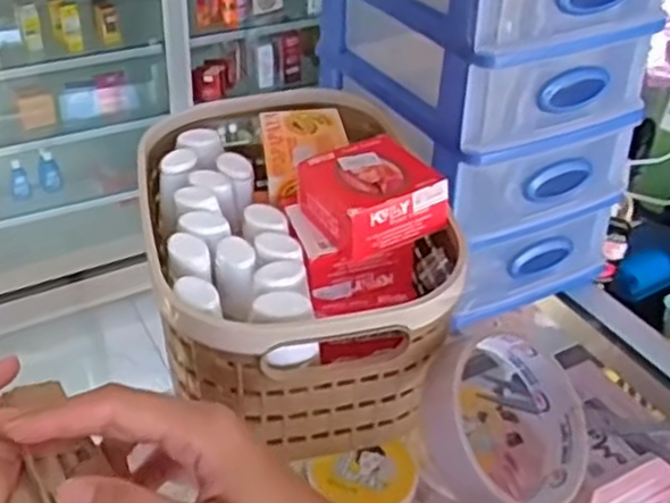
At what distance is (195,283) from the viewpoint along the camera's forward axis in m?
0.378

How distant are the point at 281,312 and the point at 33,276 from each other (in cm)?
168.2

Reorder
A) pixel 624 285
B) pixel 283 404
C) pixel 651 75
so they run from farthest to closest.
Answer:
pixel 624 285 → pixel 651 75 → pixel 283 404

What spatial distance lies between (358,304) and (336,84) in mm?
183

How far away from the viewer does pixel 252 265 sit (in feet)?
1.315

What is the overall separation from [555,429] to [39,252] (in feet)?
5.519

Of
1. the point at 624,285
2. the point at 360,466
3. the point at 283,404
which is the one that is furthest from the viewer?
the point at 624,285

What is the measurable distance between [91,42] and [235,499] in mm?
1602

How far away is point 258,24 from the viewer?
6.244 ft

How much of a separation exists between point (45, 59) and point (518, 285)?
4.890ft

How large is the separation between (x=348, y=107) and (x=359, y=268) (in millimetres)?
139

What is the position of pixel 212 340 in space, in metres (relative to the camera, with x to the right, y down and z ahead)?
(-0.056, 0.039, 0.364)

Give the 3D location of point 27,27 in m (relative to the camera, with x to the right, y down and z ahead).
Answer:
(-0.683, -0.494, 1.671)

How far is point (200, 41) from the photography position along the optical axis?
6.246 feet

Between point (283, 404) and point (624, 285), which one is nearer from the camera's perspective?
point (283, 404)

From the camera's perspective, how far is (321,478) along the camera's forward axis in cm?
62.3

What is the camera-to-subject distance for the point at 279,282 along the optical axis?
39.1cm

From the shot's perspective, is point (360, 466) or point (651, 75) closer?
point (651, 75)

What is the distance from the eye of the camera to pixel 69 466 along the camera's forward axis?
0.322m

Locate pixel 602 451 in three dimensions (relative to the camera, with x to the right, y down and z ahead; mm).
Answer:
(153, 113, 501)

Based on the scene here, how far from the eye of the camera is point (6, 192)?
5.892 ft

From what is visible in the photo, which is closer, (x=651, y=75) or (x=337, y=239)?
(x=337, y=239)

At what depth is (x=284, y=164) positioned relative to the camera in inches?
18.04
